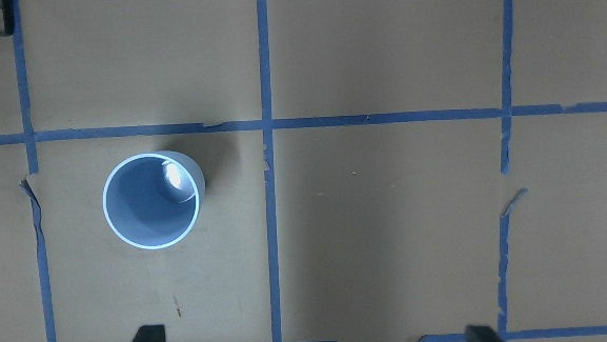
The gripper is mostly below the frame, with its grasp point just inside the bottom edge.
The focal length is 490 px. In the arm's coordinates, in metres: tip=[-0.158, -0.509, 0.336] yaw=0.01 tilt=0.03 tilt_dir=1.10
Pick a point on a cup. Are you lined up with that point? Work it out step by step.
Cup: pixel (152, 202)
Going straight down, the gripper lands at: (283, 189)
Offset right in the image ≈ -0.131 m
Offset up in the image ≈ -0.007 m
Image right, in the arm's axes = (cos(yaw), sin(yaw)) = (cos(0.01), sin(0.01)) = (1.000, 0.010)
Image up, in the arm's axes = (-sin(yaw), cos(yaw)) = (-0.010, 1.000)
Move = offset right × image right + offset up × image up = -0.131 × (1.000, 0.010) + (-0.007) × (-0.010, 1.000) = (-0.131, -0.008) m
New position = tip + move = (-0.158, -0.509) + (-0.131, -0.008) = (-0.289, -0.517) m
Length of the move = √((-0.131)² + (-0.008)²) = 0.131 m
Lined up (within 0.02 m)? 0.131 ≥ 0.02, so no
